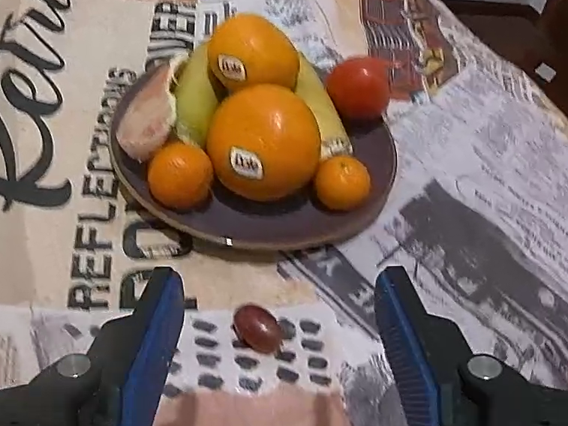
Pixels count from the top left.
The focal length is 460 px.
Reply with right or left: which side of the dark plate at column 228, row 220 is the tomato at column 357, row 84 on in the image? Right
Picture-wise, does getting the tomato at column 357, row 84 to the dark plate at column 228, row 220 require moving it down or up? Down
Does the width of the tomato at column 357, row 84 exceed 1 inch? Yes
